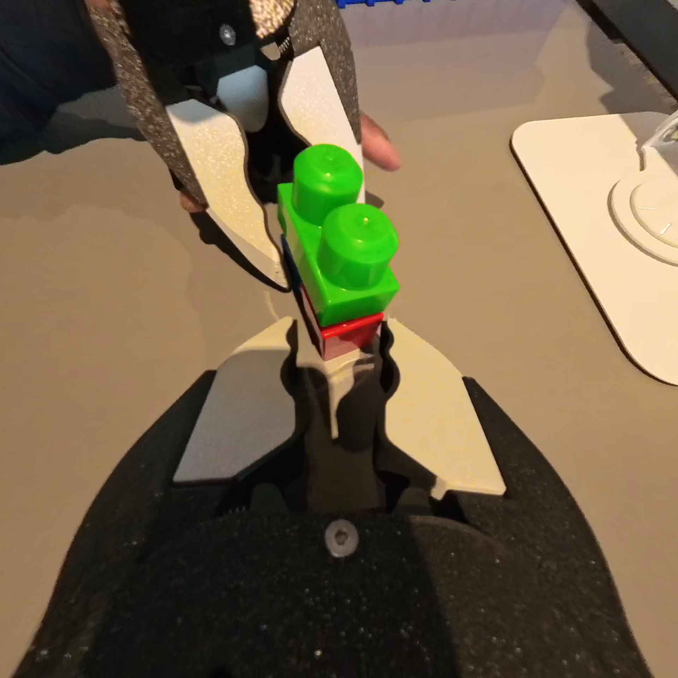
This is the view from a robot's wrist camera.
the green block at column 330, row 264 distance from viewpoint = 0.100 m
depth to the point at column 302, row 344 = 0.168 m
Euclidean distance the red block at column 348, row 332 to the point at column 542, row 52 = 0.379 m
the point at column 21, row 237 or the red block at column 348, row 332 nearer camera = the red block at column 348, row 332
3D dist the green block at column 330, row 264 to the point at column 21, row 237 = 0.222 m
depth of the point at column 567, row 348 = 0.175 m
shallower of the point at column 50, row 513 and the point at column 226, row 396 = the point at column 226, row 396
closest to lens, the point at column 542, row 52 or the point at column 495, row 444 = the point at column 495, row 444
